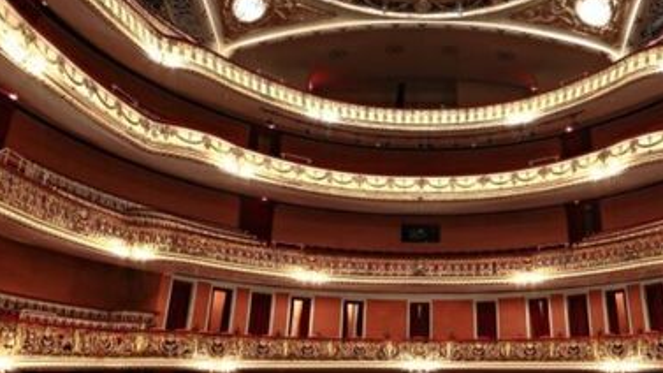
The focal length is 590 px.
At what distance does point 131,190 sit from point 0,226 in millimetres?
5548

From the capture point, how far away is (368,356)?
17218 mm

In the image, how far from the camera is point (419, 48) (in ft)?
71.8

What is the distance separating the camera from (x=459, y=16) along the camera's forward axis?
20.0m

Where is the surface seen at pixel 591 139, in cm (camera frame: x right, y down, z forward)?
(907, -161, 1925)

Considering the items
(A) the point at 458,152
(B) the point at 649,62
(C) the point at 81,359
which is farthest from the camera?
(A) the point at 458,152

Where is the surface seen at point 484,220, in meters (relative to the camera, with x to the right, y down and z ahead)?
(5.67, 1.25, 20.93)

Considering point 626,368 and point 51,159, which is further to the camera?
point 51,159

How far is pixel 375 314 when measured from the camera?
1995 cm

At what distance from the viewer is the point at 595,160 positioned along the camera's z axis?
1661 cm

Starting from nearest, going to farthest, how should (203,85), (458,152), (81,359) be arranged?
(81,359) < (203,85) < (458,152)

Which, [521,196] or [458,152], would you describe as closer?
[521,196]

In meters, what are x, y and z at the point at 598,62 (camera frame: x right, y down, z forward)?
(9.67, -4.47, 19.90)

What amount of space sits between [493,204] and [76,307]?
1237 cm

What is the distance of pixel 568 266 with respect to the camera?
16.4 metres

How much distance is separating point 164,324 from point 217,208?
4.38 meters

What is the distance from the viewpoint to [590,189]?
17.6m

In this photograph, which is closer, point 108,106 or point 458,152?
point 108,106

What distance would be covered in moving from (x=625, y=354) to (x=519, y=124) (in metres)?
8.67

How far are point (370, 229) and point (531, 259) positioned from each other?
20.5 ft

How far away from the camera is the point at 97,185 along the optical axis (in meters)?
17.5

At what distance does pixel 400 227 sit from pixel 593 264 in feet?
25.2

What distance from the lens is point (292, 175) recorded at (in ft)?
62.6
